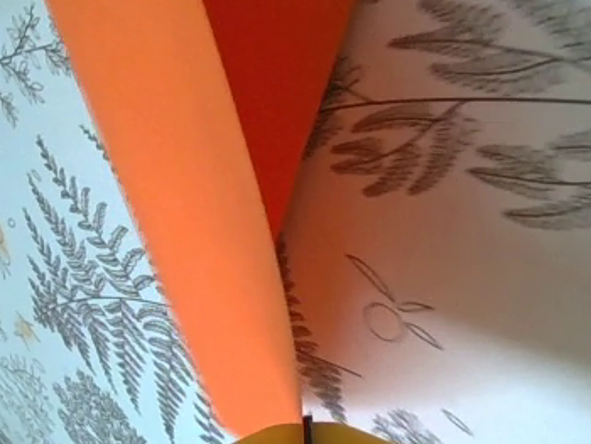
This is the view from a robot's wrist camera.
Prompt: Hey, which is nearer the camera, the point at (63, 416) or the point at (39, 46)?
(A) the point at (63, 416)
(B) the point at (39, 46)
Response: B

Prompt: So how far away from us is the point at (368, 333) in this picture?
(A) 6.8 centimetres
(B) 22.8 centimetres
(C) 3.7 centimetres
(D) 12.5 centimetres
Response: D

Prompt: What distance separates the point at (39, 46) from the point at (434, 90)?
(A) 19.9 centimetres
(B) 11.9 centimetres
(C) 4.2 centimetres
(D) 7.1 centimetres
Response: B

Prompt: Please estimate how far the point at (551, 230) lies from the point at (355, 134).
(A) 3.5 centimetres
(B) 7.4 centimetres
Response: A

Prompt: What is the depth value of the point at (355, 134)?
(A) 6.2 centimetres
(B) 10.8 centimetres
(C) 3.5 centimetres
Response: B

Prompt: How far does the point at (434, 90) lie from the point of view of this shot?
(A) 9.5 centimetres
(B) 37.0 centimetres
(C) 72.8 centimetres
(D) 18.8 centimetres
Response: A

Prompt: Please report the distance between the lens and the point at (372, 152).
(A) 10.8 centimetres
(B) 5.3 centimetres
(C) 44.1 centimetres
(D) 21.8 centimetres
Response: A

